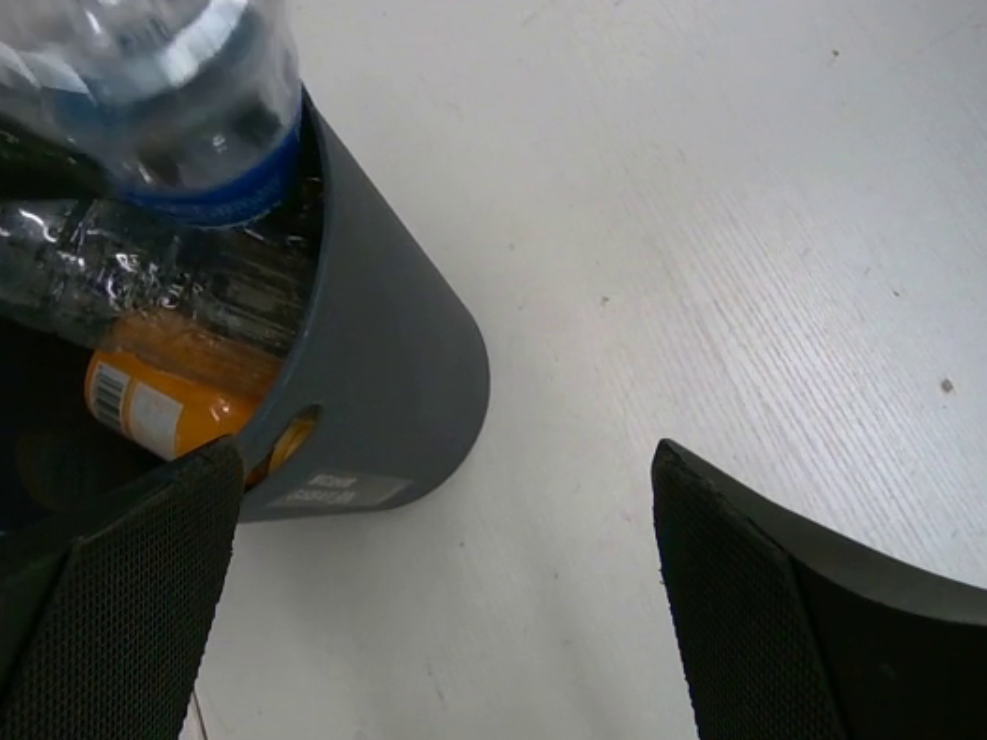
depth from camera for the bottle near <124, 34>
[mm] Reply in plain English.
About 156 mm.
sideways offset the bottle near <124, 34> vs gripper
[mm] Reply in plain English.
70 mm left or so.
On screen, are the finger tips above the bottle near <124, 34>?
No.
